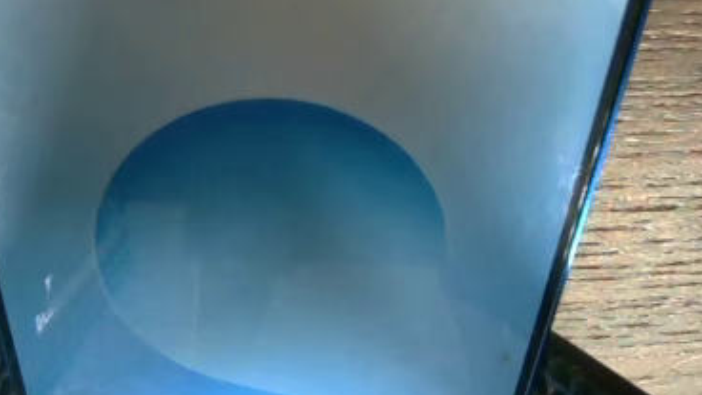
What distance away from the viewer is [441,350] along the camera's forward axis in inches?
3.52

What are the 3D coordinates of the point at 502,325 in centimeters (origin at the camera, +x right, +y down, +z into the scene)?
(2.0, 1.7, 8.8)

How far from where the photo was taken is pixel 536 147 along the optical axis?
7.4 centimetres

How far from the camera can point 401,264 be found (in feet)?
0.27

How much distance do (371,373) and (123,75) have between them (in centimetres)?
5.4

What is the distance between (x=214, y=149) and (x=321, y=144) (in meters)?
0.01

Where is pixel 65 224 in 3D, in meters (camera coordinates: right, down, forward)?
(-0.034, 0.003, 0.072)

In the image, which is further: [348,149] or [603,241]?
[603,241]

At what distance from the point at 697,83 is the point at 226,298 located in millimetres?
68

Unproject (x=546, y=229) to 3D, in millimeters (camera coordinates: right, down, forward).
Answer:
(24, 4, 80)

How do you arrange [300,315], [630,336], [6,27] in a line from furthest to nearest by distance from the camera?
[630,336] → [300,315] → [6,27]

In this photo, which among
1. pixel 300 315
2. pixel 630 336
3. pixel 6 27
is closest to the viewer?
pixel 6 27

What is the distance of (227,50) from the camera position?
63 mm

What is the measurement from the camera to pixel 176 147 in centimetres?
6.8

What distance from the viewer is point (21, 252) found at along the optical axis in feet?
0.24

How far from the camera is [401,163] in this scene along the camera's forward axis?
2.85 inches

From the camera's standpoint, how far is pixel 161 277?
78 millimetres

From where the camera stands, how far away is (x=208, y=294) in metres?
0.08

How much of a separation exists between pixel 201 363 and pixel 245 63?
44mm

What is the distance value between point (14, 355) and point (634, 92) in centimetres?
9.0

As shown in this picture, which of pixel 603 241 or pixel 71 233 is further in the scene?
pixel 603 241

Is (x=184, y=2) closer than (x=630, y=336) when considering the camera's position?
Yes

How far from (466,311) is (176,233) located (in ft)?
0.13
